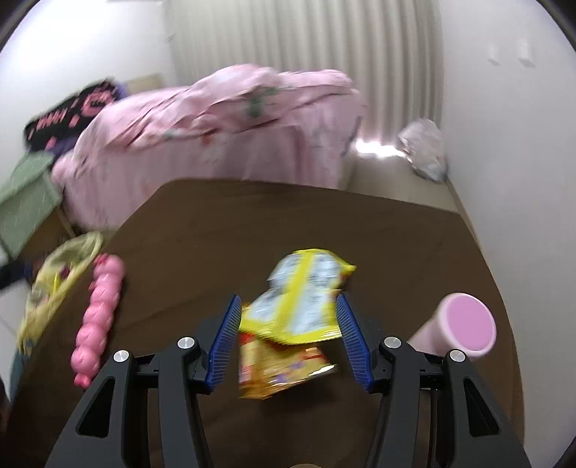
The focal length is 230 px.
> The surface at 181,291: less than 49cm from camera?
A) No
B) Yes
B
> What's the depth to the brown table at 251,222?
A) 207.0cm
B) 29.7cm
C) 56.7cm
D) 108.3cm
B
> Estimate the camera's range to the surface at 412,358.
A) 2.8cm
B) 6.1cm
B
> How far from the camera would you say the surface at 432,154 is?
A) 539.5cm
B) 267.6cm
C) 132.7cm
C
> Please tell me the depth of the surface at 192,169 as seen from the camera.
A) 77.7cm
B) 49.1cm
B
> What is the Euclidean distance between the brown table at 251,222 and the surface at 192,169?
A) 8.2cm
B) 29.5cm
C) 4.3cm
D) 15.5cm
B
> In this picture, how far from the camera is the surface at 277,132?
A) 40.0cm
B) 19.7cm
A
